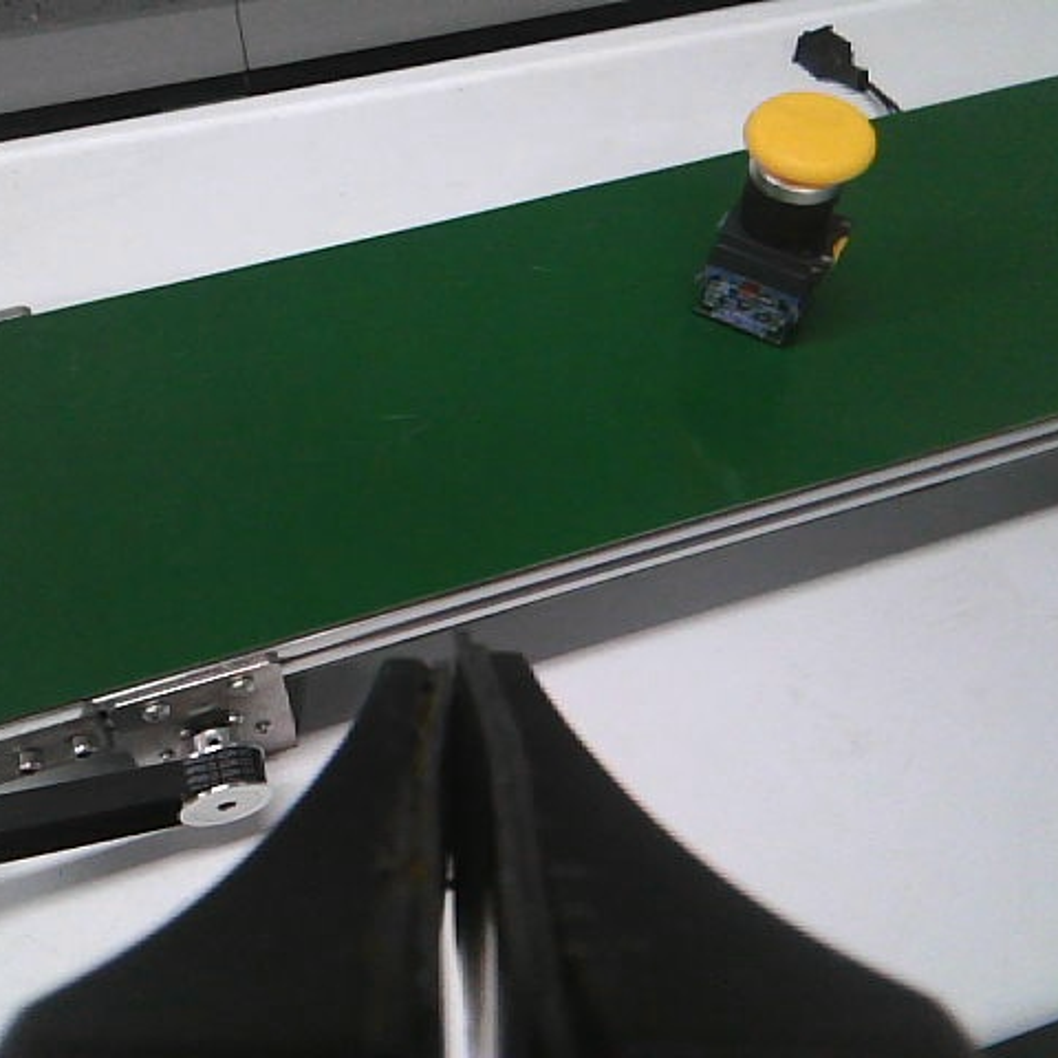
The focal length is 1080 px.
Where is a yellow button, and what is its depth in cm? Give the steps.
Location: (805, 137)
Edges: (746, 139), (873, 139)
Size in the image = 873 - 746 = 127 px
Real size: about 3.5 cm
Depth = focal length * real size / size in the image = 1080 * 3.5 / 127 = 29.8 cm
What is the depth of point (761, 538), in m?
0.354
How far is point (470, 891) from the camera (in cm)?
10.3
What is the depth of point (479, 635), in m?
0.348
